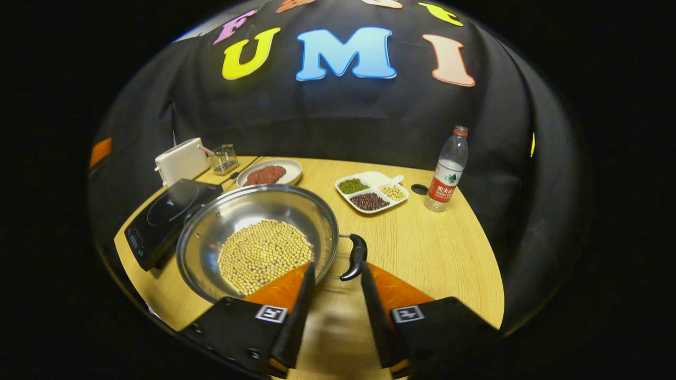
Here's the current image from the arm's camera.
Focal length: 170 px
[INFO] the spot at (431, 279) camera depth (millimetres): 214
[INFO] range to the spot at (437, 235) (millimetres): 298
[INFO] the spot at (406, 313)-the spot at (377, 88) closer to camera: spot at (406, 313)
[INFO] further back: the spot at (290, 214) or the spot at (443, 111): spot at (443, 111)
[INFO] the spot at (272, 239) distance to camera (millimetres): 275
